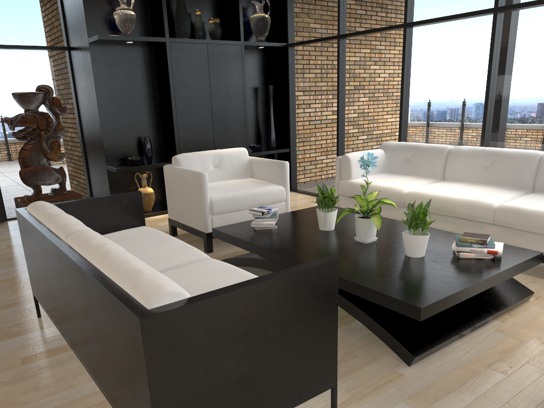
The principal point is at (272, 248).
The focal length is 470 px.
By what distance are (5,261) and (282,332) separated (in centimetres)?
362

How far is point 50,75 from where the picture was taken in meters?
5.87

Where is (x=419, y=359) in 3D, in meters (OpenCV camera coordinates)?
(0.78, 0.58, 2.46)

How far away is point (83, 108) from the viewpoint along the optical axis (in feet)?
19.4

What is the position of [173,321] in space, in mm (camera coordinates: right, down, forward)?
(-301, 223, 1441)

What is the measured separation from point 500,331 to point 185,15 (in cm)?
494

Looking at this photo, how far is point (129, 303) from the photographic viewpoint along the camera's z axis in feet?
4.87

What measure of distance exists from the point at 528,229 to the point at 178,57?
13.9 ft

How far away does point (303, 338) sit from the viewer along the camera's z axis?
1.81 meters

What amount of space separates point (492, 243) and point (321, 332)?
1610 mm

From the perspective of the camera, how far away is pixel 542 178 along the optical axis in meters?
3.84

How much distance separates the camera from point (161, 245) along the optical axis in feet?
9.42

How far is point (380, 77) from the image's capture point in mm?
5389

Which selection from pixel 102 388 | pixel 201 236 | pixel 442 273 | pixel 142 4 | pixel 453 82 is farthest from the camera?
pixel 142 4

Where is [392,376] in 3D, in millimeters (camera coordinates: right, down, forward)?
(606, 641, 2350)

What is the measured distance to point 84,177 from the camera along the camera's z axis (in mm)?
6394

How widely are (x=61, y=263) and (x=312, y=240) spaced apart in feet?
5.89

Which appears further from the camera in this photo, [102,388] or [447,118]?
[447,118]

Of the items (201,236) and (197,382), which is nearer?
(197,382)

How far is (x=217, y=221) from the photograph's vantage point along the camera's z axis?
14.1ft

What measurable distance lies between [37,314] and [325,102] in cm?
446

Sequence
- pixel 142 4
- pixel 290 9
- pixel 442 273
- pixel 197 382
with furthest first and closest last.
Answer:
pixel 290 9 → pixel 142 4 → pixel 442 273 → pixel 197 382

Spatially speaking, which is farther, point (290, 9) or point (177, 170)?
point (290, 9)
